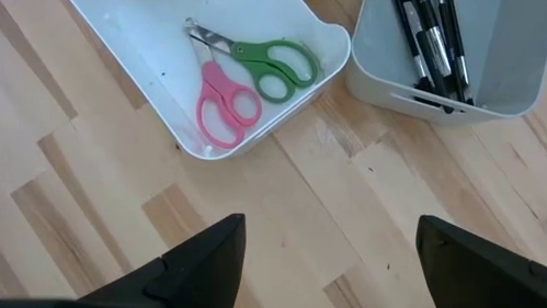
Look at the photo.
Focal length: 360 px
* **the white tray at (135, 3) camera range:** 0.322 m
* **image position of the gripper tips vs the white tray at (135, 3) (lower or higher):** lower
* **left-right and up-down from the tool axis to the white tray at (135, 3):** 0.160 m to the left; 0.083 m up
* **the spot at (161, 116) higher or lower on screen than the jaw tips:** higher
